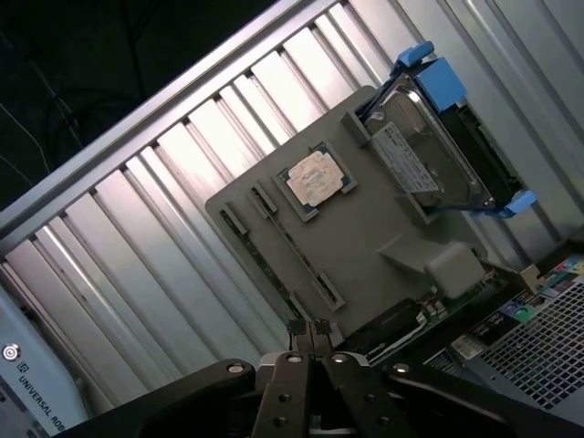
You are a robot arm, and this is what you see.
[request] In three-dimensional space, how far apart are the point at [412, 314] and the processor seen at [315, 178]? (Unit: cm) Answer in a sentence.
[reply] Going straight from the point at [412, 314] to the processor seen at [315, 178] covers 15.0 cm.
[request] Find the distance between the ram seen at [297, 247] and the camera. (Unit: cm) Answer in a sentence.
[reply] The estimated depth of the ram seen at [297, 247] from the camera is 36.1 cm.
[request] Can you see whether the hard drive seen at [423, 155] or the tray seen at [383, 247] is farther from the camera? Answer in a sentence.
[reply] Of the hard drive seen at [423, 155] and the tray seen at [383, 247], the more remote from the camera is the tray.
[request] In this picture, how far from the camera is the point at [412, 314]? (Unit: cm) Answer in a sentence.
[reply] The camera is separated from the point at [412, 314] by 30.2 cm.
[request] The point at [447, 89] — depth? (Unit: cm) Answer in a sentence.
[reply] The distance from the camera to the point at [447, 89] is 20.7 cm.
